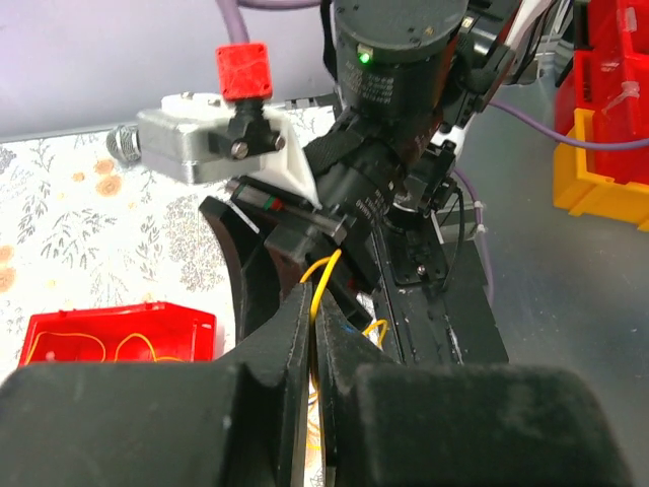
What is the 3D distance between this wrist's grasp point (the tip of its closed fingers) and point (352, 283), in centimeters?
8.6

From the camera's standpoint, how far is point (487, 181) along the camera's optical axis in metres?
0.569

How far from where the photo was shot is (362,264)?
222 millimetres

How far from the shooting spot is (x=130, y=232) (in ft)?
1.764

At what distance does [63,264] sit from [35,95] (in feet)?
0.935

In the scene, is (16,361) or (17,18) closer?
(16,361)

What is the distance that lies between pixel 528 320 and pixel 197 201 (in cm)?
45.7

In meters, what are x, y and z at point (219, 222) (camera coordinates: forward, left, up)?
(0.207, 0.051, 0.013)

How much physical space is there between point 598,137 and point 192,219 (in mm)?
534

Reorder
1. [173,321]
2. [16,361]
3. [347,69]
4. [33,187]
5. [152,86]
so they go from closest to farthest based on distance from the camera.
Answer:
[347,69] < [173,321] < [16,361] < [33,187] < [152,86]

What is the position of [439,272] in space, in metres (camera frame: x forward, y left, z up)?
(0.495, -0.153, -0.031)

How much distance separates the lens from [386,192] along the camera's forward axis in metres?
0.227

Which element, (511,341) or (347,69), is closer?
(347,69)

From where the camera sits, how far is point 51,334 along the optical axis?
0.413 meters

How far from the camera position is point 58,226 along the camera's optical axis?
0.545 m

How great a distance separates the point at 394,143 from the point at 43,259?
1.670 feet

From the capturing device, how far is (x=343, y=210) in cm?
20.4

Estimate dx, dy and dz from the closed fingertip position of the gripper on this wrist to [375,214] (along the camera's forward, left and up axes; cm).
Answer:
(7.5, -3.5, 3.6)

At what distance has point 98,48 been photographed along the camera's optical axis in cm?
55.1

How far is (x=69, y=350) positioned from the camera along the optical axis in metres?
0.443

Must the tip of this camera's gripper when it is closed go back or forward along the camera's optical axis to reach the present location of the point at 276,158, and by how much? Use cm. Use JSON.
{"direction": "forward", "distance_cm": 2.4}

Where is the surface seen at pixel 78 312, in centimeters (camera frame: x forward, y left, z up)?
(40.5, 24.4, -6.8)

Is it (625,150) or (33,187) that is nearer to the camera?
(625,150)

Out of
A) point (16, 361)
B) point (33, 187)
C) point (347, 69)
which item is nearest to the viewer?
point (347, 69)

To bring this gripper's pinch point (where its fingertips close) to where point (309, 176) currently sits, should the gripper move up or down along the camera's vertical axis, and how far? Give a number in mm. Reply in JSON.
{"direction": "up", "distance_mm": 51}

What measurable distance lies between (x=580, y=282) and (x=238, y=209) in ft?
1.544

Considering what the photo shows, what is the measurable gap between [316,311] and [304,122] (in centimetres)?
55.4
